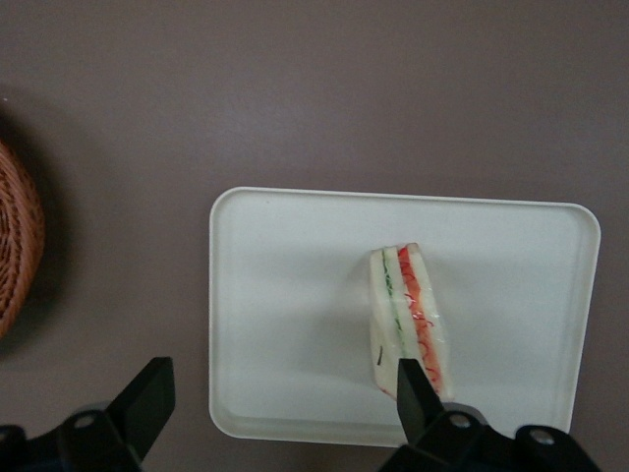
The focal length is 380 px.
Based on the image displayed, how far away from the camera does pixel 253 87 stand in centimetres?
36.1

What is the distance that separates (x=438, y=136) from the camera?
1.190 feet

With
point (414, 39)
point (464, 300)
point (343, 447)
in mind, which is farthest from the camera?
point (343, 447)

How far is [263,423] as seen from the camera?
0.411 metres

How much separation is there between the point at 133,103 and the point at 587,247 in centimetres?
46.5

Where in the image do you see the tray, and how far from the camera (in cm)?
[295, 294], 38.9 cm

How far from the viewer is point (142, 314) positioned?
0.398m

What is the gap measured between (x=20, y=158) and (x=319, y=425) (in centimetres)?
41.0

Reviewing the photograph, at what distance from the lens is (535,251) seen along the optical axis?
37.5cm

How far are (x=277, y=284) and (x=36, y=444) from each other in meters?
0.289

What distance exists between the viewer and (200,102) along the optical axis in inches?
14.37

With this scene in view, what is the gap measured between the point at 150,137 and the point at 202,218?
0.093m

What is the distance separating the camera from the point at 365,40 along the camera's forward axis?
35.2 centimetres

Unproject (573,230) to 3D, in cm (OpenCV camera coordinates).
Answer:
(25.1, -1.0, 37.1)

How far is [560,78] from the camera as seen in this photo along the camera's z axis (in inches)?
13.84

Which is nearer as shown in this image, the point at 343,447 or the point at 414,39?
the point at 414,39

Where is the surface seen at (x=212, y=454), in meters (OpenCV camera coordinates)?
(-0.116, 0.236, 0.419)

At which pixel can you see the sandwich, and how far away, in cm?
(411, 315), 32.2 cm

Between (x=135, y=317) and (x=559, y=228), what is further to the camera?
(x=135, y=317)
